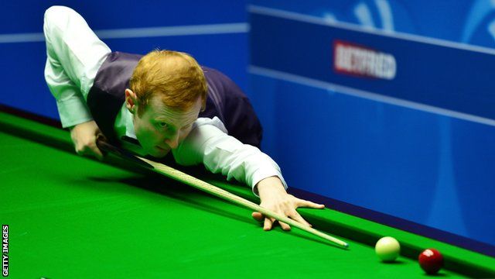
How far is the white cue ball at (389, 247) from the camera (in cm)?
805.4
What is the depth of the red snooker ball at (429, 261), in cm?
797.3
